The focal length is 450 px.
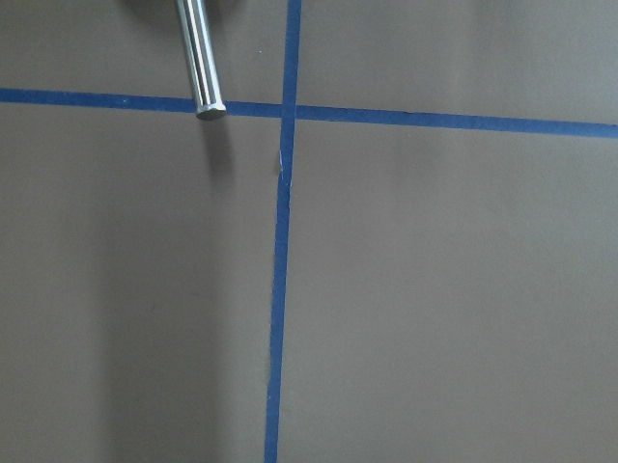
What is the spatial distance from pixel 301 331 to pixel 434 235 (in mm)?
124

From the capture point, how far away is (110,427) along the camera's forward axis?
0.337 metres

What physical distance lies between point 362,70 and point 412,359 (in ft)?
0.725

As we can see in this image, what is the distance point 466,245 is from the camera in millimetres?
340

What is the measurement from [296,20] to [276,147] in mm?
93

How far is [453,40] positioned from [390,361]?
0.246 meters

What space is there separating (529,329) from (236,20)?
1.053 ft

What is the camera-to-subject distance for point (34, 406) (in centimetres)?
33.4

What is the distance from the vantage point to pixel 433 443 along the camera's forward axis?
34.7cm

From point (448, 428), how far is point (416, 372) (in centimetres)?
5.2

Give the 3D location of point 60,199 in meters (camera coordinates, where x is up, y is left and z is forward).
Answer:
(0.023, 0.183, 0.327)

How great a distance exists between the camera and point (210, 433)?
340 millimetres

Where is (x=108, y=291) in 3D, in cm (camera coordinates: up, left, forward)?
(-4.6, 15.0, 33.2)

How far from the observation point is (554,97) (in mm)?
336

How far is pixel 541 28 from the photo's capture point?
0.333 metres

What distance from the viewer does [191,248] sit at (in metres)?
0.332

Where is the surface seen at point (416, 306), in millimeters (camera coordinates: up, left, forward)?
(-58, -81, 341)

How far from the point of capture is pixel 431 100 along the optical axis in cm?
33.3
